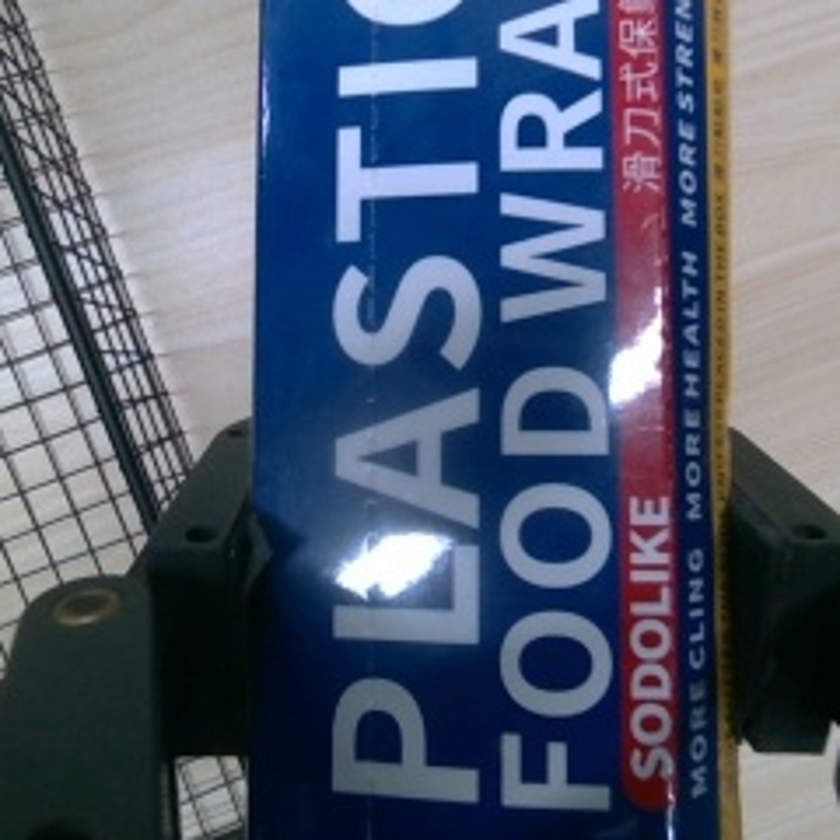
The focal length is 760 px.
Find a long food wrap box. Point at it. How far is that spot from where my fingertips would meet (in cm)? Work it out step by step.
Where the fingertips would meet: pixel (464, 470), depth ≈ 11.4 cm
Long food wrap box: pixel (495, 358), depth ≈ 6.8 cm
Ahead = object depth - fingertip depth = 6.8 - 11.4 = -4.6 cm
Right of the fingertips ≈ -0.1 cm
Down from the fingertips ≈ -1.3 cm
Total distance = sqrt(ahead^2 + right^2 + down^2) = sqrt((-4.6)^2 + (-0.1)^2 + (-1.3)^2) = 4.8 cm
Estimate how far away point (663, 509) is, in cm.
6.7
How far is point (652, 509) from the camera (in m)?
0.07
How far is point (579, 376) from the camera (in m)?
0.07
